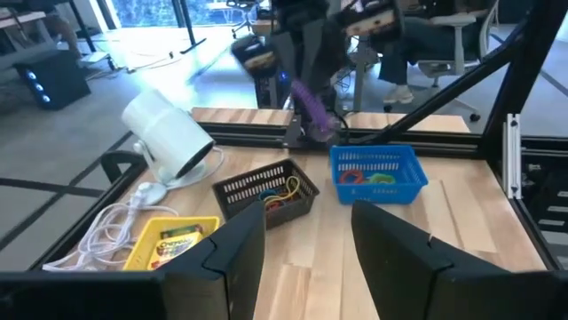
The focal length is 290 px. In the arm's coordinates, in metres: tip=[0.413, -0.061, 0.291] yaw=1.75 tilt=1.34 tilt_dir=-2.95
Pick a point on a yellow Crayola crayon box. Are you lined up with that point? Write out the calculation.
Yellow Crayola crayon box: pixel (172, 245)
Where the gripper would land if lowered vertically: below the image
Error right in the image ≈ -0.193 m
Error up in the image ≈ 0.202 m
Image right, in the arm's axes = (cos(yaw), sin(yaw)) = (cos(1.75), sin(1.75)) = (-0.178, 0.984)
Image up, in the arm's axes = (-sin(yaw), cos(yaw)) = (-0.984, -0.178)
Move = error right * image right + error up * image up = -0.193 * (-0.178, 0.984) + 0.202 * (-0.984, -0.178) = (-0.164, -0.226) m
Goal = tip + move = (0.413, -0.061) + (-0.164, -0.226) = (0.249, -0.287) m
Distance to move = sqrt((-0.164)^2 + (-0.226)^2) = 0.279 m
Lined up (within 0.02 m)? 0.279 >= 0.02, so no
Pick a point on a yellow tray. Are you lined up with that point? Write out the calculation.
Yellow tray: pixel (158, 225)
Where the gripper would land if lowered vertically: below the image
Error right in the image ≈ -0.224 m
Error up in the image ≈ 0.235 m
Image right, in the arm's axes = (cos(yaw), sin(yaw)) = (cos(1.75), sin(1.75)) = (-0.178, 0.984)
Image up, in the arm's axes = (-sin(yaw), cos(yaw)) = (-0.984, -0.178)
Move = error right * image right + error up * image up = -0.224 * (-0.178, 0.984) + 0.235 * (-0.984, -0.178) = (-0.191, -0.262) m
Goal = tip + move = (0.413, -0.061) + (-0.191, -0.262) = (0.222, -0.323) m
Distance to move = sqrt((-0.191)^2 + (-0.262)^2) = 0.324 m
Lined up (within 0.02 m)? 0.324 >= 0.02, so no
